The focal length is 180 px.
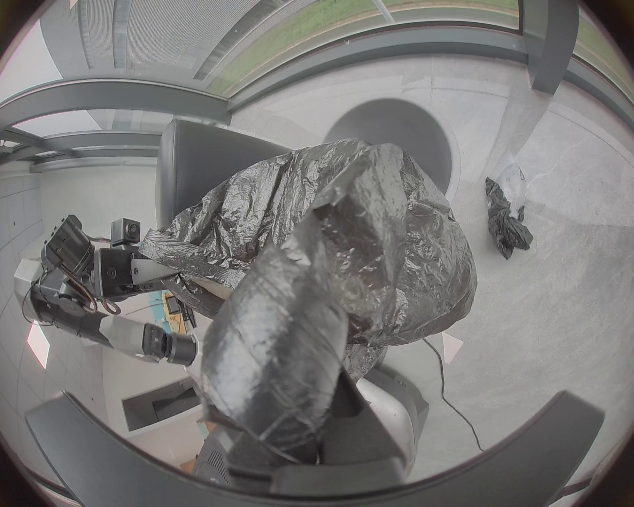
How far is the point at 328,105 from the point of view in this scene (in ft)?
1.643

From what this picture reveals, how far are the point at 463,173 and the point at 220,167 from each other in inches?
20.47

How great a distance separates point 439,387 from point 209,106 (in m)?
1.702

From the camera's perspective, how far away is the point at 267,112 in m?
0.700

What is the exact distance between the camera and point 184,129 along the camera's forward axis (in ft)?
0.811

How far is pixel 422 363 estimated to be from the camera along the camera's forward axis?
0.436 m

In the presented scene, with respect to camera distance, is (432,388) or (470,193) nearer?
(470,193)

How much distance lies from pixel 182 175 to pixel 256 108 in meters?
0.799

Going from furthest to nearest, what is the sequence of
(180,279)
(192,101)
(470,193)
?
(192,101)
(470,193)
(180,279)

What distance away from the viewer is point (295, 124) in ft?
1.980

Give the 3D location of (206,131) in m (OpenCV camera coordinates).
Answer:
(-0.222, -0.248, 0.284)

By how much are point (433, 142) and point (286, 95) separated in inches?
28.00

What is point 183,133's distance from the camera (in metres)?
0.244

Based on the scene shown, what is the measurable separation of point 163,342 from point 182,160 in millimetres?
404

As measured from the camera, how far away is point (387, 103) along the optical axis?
0.200 m

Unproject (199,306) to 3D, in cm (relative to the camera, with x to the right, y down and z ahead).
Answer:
(-13.0, 5.9, 17.3)

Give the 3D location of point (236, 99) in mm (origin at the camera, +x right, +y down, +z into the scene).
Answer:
(-464, -901, 794)

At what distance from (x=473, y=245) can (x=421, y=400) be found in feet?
1.675

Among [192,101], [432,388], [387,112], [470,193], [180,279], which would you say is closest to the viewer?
[180,279]

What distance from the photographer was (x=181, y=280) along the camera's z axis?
15.7 centimetres

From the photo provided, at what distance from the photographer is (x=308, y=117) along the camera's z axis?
56.1 centimetres

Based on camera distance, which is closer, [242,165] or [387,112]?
[387,112]
